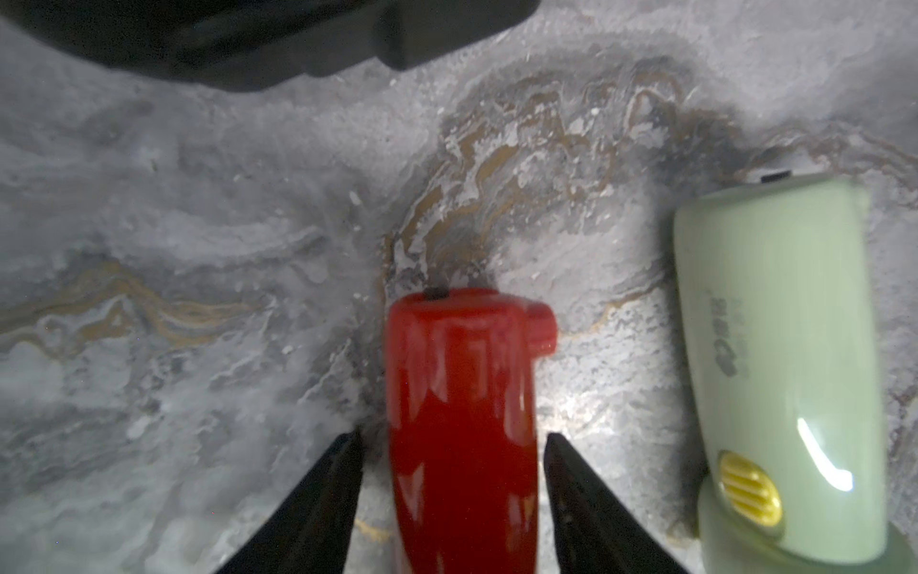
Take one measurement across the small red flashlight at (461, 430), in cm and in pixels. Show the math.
Real size ≈ 3.4 cm
Opposite edges: (388, 430), (536, 430)
Apparent size = 536 - 388 = 148 px
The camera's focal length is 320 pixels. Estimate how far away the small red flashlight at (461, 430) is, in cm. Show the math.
Distance from the camera = focal length × real size / apparent size = 320 × 3.4 / 148 = 7.4 cm
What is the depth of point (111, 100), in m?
0.081
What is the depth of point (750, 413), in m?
0.084
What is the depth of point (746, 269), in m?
0.080
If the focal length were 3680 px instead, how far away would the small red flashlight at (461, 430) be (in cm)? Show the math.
Distance from the camera = focal length × real size / apparent size = 3680 × 3.4 / 148 = 84.5 cm
